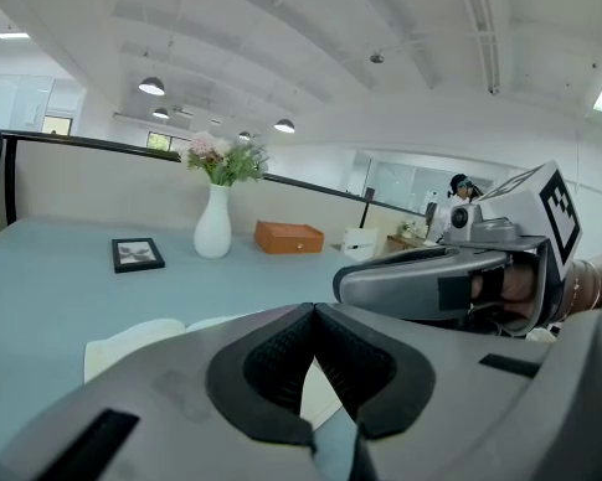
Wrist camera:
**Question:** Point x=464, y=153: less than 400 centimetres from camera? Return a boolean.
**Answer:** True

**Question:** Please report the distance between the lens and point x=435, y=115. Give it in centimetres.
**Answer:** 253.1

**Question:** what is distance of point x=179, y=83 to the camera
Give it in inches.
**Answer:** 130.9

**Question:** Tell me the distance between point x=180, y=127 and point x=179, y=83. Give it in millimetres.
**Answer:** 1401

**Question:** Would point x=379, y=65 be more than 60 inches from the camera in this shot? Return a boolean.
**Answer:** True

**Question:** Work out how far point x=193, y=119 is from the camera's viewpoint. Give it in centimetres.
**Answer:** 455.3

